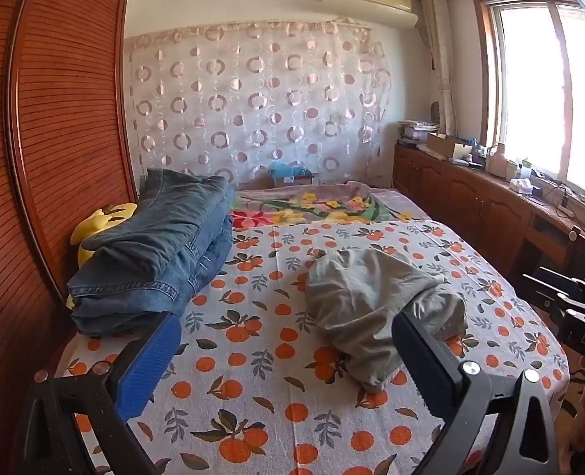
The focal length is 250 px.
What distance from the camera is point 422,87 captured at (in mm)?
1913

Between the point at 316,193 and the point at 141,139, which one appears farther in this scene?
the point at 141,139

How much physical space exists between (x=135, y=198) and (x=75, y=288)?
3.853 feet

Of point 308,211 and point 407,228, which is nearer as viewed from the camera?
point 407,228

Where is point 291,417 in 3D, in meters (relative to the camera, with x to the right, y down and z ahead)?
(0.000, 0.160, 0.185)

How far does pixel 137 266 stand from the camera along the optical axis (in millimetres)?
228

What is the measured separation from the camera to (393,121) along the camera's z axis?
2.049 meters

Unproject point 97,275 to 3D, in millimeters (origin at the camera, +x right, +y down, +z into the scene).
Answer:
(-230, 44, 232)

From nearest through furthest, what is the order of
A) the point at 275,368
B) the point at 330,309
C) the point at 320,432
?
the point at 320,432 < the point at 275,368 < the point at 330,309

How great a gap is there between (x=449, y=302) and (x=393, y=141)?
7.367 ft

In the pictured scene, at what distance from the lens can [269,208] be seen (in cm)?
127.3

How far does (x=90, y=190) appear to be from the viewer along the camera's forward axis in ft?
2.453

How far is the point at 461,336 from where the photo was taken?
9.92 inches

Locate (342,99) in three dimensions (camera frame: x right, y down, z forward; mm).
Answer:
(434, -1181, 1913)

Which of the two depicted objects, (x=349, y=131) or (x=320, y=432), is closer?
(x=320, y=432)

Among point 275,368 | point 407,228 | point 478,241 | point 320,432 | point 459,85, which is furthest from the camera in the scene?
point 459,85

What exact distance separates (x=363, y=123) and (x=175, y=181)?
2.058m

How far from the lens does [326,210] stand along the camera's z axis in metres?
1.253

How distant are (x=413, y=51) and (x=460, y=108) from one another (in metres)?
0.735

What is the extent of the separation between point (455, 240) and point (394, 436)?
440mm

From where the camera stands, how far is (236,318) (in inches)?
11.61

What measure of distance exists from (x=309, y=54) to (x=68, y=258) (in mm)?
2126

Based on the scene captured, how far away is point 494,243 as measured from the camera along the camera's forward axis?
1165mm
